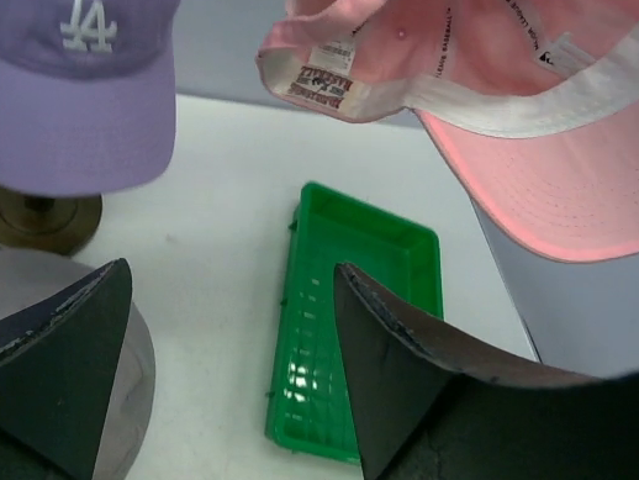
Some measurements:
If objects were handed over in order from the top of the image to the bottom, which of the lilac brim or the pink cap at x=497, y=24 would be handed over first?
=> the pink cap
If someone slid the lilac brim farther out on the gripper's same side, would it move left or right as seen by the camera?
=> left
To move the lilac cap at x=46, y=10 farther from the frame's centre, would a left or right pan of the camera help?
=> right
In the picture, if the lilac brim slid a little to the left, would the sideways gap between the lilac brim and the pink cap at x=497, y=24 widen?
=> yes
Between the lilac cap at x=46, y=10 and the pink cap at x=497, y=24, which would min() with key set to pixel x return, the pink cap at x=497, y=24 or the lilac cap at x=46, y=10?
=> the lilac cap
